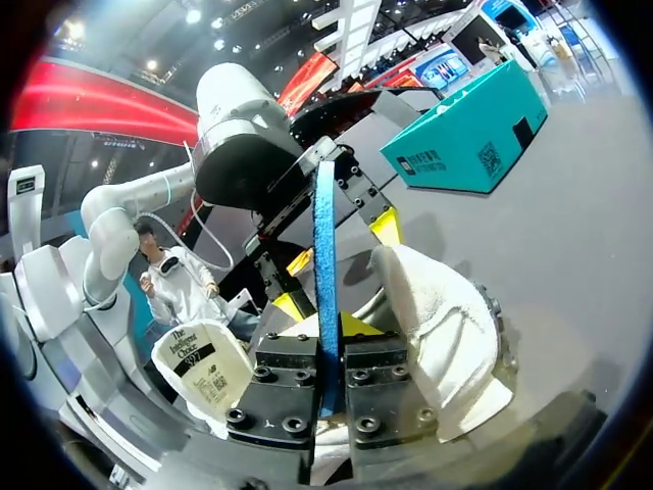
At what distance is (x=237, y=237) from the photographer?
257.2 cm

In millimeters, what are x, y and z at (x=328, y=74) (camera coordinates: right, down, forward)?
(-24, -5063, 5395)

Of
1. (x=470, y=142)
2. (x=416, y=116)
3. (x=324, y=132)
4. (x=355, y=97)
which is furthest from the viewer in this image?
(x=324, y=132)

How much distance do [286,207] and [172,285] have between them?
1.46 m

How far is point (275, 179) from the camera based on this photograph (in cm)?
17.0

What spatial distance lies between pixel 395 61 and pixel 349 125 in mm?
6066

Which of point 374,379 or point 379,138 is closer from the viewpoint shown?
point 374,379

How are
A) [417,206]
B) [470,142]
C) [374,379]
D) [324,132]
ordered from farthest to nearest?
[324,132] > [417,206] > [470,142] > [374,379]

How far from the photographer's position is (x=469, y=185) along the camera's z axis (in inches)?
11.62

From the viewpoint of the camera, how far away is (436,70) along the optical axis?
524.0 centimetres

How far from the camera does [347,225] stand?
2.670ft

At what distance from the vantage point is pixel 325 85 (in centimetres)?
570.4

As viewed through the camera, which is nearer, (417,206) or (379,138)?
(417,206)

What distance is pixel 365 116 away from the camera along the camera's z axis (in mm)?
2279

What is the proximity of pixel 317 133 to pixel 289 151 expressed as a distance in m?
2.69

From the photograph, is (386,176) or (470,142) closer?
(470,142)

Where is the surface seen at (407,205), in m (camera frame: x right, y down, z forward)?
(0.191, -0.073, 0.496)

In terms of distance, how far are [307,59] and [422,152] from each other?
7.42 m

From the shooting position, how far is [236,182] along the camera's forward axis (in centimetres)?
14.8

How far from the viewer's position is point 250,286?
8.508 ft

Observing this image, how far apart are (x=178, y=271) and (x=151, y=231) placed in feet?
1.12

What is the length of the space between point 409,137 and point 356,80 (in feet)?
23.87

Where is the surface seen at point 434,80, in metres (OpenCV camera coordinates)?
(3.648, -5.396, 5.394)
